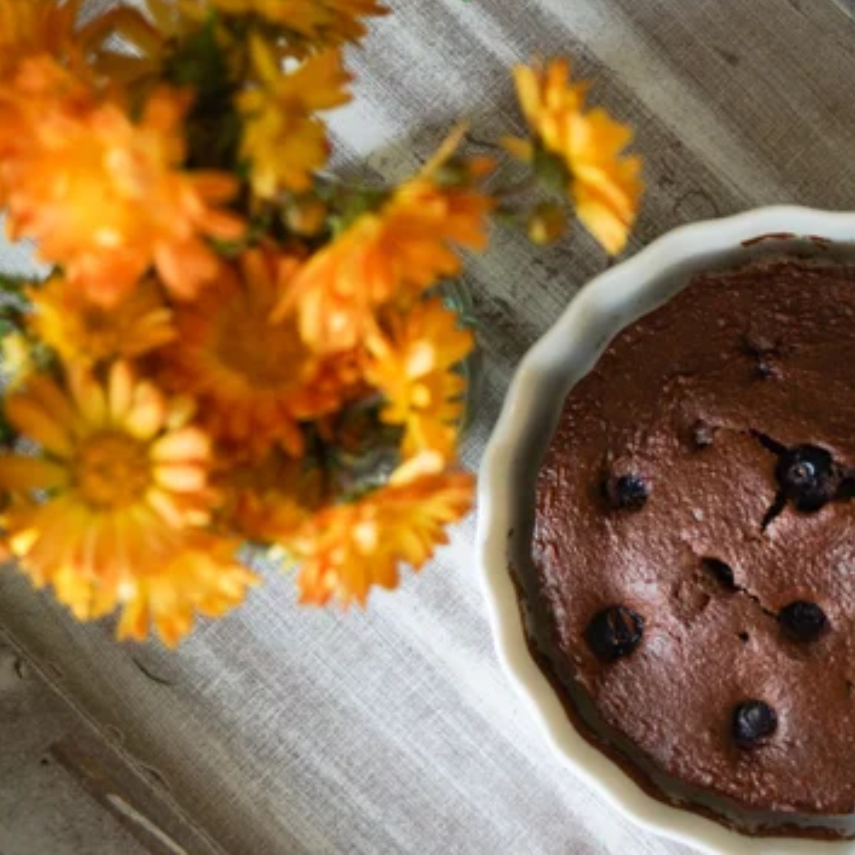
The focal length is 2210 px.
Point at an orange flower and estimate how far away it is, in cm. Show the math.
Position in the image: (122, 199)
Edges: (25, 161), (236, 236)
Size in pixels = sqrt((236 - 25)^2 + (236 - 161)^2) = 224 px
Physical size ≈ 4.8 cm
Depth = focal length * physical size / size in pixels = 2210 * 4.8 / 224 = 47.4 cm
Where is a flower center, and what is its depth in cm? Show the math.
Position in the image: (262, 349)
Edges: (221, 328), (299, 371)
Size in pixels = sqrt((299 - 221)^2 + (371 - 328)^2) = 89 px
Physical size ≈ 2.1 cm
Depth = focal length * physical size / size in pixels = 2210 * 2.1 / 89 = 52.1 cm
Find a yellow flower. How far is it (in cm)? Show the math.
Position in the image: (102, 478)
Edges: (76, 371), (129, 580)
Size in pixels = sqrt((129 - 76)^2 + (580 - 371)^2) = 216 px
Physical size ≈ 5.0 cm
Depth = focal length * physical size / size in pixels = 2210 * 5.0 / 216 = 51.2 cm
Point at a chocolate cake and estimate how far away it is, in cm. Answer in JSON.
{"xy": [802, 546], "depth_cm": 65.9}
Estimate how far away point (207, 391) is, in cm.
52.0
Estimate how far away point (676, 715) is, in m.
0.68
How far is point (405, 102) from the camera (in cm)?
73.7
